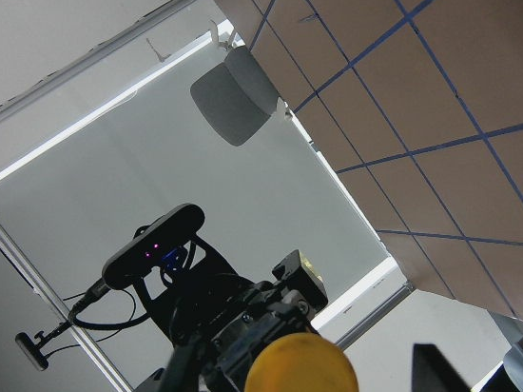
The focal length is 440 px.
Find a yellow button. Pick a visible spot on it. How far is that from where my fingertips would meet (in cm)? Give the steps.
Where the fingertips would meet: at (302, 363), depth ≈ 16.0 cm
Yellow button: at (300, 385), depth ≈ 17.0 cm
Ahead = object depth − fingertip depth = 17.0 − 16.0 = 1.0 cm
Right of the fingertips ≈ 0.0 cm
Down from the fingertips ≈ 1.2 cm
Straight-line distance = √(ahead² + right² + down²) = √(1.0² + 0.0² + 1.2²) = 1.6 cm
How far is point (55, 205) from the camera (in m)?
2.480
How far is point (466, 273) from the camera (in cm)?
114.4
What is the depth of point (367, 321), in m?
1.604
